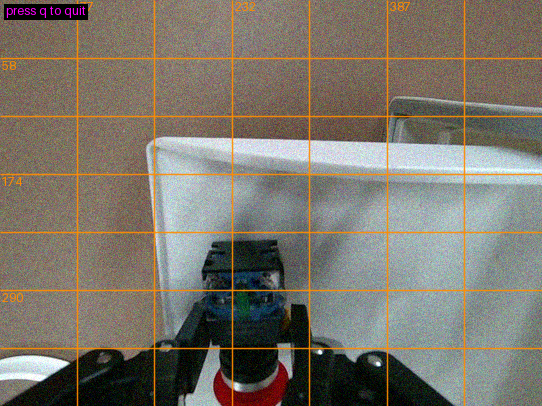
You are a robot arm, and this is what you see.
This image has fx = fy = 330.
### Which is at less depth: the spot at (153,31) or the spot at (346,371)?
spot at (346,371)

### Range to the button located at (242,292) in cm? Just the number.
14.2

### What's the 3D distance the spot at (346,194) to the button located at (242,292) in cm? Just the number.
7.1

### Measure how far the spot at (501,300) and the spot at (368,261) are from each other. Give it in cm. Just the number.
8.2

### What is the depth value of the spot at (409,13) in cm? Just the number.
26.2

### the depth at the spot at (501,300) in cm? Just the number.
18.8

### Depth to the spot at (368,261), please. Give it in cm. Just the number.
18.3

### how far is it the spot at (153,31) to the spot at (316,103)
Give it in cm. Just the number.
14.2

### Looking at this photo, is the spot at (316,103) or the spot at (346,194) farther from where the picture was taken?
spot at (316,103)

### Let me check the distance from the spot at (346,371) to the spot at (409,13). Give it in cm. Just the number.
27.3

